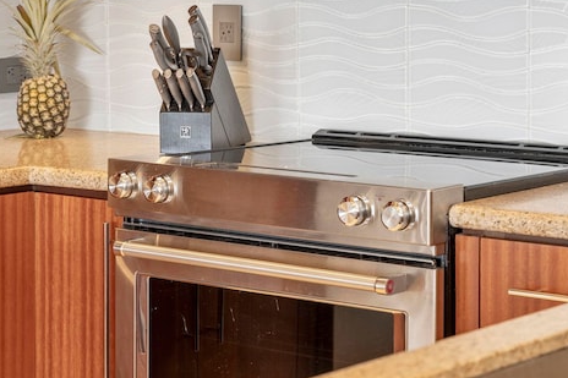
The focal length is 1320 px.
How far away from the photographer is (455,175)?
239 cm

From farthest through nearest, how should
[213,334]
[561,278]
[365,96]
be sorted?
[365,96], [213,334], [561,278]

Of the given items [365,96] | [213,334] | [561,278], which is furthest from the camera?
[365,96]

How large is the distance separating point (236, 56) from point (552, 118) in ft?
2.71

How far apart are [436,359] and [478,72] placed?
5.94ft

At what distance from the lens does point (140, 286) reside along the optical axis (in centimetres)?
261

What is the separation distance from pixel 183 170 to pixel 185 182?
24mm

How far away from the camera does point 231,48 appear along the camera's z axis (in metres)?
3.19

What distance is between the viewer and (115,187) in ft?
8.45

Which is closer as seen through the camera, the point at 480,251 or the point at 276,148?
the point at 480,251

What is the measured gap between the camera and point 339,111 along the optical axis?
9.97ft

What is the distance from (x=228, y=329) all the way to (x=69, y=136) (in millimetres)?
1017

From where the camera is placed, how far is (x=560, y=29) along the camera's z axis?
2.70 metres

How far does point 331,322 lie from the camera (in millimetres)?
2339

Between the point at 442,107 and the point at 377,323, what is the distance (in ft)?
2.42

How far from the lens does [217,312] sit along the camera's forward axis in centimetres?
252

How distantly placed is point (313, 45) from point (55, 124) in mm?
676

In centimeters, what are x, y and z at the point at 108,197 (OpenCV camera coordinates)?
(-35, 2, 261)

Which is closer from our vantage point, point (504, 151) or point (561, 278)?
point (561, 278)

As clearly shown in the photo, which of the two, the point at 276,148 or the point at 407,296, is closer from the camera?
the point at 407,296

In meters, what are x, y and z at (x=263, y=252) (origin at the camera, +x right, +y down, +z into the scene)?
(-0.04, 0.12, 2.41)

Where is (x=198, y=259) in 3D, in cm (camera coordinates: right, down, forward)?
(-16, 13, 247)

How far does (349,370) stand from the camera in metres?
1.05
